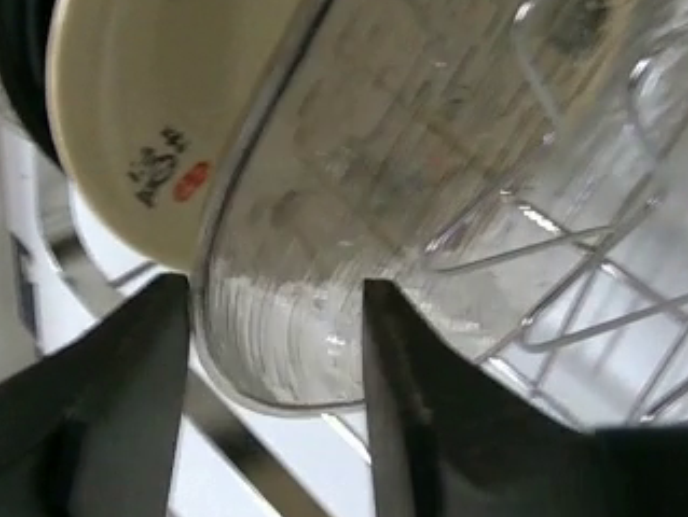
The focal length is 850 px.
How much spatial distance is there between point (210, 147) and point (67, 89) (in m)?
0.042

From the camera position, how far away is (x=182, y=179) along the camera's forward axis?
20.5 cm

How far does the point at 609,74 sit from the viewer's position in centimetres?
23.7

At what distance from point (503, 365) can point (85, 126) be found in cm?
19.8

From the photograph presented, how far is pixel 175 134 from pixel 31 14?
4.2cm

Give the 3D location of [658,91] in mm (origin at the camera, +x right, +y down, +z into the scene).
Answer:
(88, -47, 238)

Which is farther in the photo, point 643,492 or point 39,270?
point 39,270

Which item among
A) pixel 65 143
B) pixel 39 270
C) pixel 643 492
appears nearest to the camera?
pixel 643 492

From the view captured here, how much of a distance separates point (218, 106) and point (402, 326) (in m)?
0.102

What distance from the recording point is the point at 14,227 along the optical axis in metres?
0.666

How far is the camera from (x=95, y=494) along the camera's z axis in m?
0.086

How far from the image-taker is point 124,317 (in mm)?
118

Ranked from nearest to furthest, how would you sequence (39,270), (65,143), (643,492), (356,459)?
1. (643,492)
2. (65,143)
3. (356,459)
4. (39,270)

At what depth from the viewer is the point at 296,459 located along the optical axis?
47.5 centimetres

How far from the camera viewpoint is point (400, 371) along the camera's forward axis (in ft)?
0.324

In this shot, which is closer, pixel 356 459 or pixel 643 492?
pixel 643 492

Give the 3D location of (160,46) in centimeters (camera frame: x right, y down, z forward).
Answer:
(-4.0, -4.6, 17.9)

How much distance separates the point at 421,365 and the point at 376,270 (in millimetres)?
99

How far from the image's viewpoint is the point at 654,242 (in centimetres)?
26.0

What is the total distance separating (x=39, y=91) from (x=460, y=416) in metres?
0.140

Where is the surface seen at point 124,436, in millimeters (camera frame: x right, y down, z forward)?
(-25, 20, 97)

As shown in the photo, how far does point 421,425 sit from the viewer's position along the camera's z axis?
83 mm

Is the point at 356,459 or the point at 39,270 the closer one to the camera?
the point at 356,459
